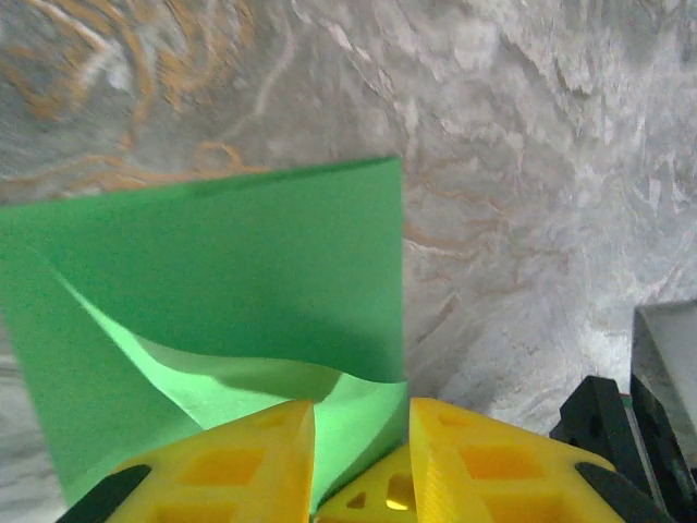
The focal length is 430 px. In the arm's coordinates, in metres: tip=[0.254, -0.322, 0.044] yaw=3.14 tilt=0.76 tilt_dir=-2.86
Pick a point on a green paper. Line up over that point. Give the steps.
Green paper: at (172, 311)
Going straight down, the gripper lands at: (291, 376)
Offset right in the picture ≈ -0.027 m
Offset up in the picture ≈ 0.026 m
Picture right, in the arm's axes = (cos(yaw), sin(yaw)) = (cos(3.14), sin(3.14)) = (-1.000, 0.002)
Picture up, in the arm's axes = (-sin(yaw), cos(yaw)) = (-0.002, -1.000)
Move = offset right · picture right + offset up · picture up = -0.027 · (-1.000, 0.002) + 0.026 · (-0.002, -1.000) = (0.027, -0.026) m
Goal = tip + move = (0.254, -0.322) + (0.027, -0.026) = (0.281, -0.348) m
Length of the move = √(0.027² + (-0.026)²) = 0.037 m
Already lined up (within 0.02 m)? 0.037 ≥ 0.02, so no
